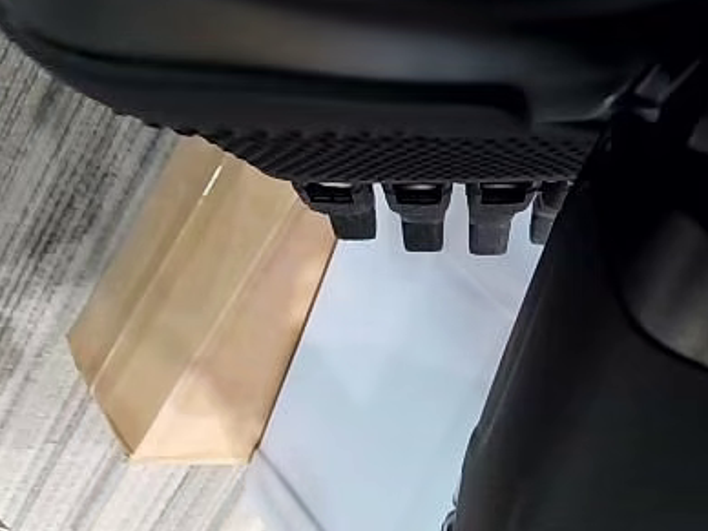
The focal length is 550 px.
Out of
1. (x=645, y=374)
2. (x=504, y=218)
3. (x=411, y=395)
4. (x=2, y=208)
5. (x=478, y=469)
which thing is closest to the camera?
(x=645, y=374)

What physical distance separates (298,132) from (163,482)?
31.94 inches

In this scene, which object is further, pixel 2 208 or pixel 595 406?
pixel 2 208

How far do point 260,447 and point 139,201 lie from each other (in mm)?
270

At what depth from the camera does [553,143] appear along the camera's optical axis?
7.0cm

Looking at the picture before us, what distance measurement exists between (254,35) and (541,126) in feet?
0.094

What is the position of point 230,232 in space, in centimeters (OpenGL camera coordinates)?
(-10.2, 2.6, -50.3)

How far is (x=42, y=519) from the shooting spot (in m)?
0.723

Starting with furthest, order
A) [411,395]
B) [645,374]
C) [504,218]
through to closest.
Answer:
[411,395]
[504,218]
[645,374]

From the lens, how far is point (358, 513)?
17.76 inches

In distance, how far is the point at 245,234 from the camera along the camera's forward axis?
19.32 inches

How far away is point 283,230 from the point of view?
0.470 metres

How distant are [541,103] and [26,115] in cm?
56.3

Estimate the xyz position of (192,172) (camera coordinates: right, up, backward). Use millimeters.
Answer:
(-145, 84, -558)

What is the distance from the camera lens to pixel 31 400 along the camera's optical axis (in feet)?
2.118

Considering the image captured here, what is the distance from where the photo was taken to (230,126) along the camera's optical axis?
0.215ft

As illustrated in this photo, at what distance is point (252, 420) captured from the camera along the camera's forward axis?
1.819ft

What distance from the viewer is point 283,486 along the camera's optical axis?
54.8 centimetres

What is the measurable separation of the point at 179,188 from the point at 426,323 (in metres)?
0.287

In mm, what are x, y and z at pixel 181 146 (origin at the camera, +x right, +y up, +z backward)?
(-159, 111, -576)

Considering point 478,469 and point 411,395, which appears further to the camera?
point 411,395

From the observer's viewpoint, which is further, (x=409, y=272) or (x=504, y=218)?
(x=409, y=272)

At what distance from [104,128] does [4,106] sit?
0.070 m
